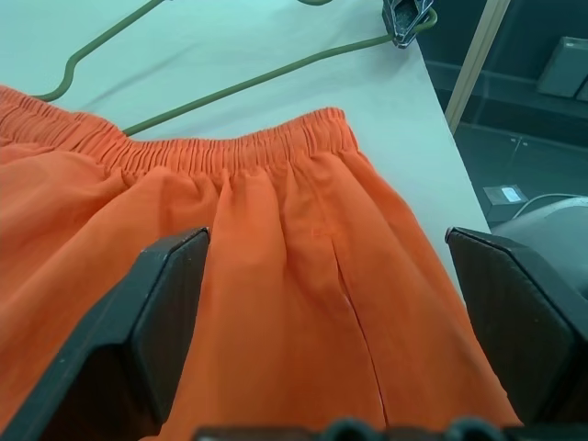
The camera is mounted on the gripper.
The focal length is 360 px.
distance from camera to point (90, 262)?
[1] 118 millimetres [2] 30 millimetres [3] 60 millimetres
[1]

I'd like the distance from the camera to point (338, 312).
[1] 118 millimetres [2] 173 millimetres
[1]

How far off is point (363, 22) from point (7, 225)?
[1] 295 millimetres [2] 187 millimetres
[1]

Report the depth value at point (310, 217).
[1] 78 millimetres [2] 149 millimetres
[2]

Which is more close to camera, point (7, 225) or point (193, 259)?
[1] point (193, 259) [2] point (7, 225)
[1]

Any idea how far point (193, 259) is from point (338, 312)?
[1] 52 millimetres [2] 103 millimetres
[1]

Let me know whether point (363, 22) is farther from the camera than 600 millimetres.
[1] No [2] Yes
[1]

